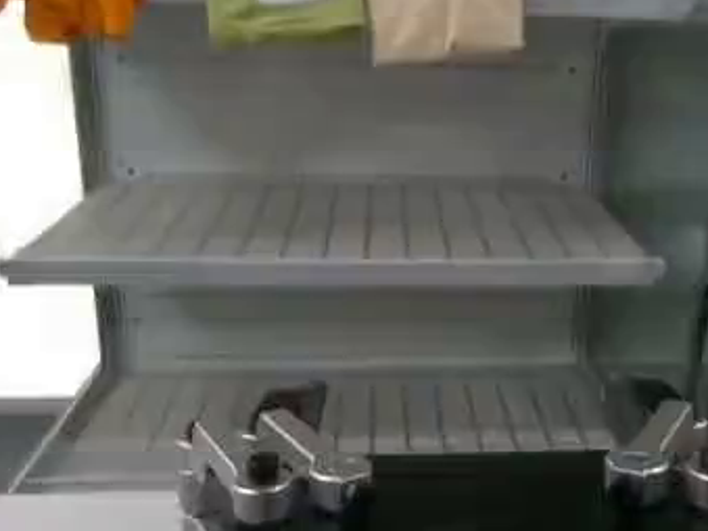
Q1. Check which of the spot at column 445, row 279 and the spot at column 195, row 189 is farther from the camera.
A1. the spot at column 195, row 189

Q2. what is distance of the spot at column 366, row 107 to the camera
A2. 4.1 ft

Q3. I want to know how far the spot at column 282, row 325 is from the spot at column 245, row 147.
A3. 1.1 ft

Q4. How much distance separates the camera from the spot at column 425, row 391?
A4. 4.3 ft

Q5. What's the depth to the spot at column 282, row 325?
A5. 4.5 ft

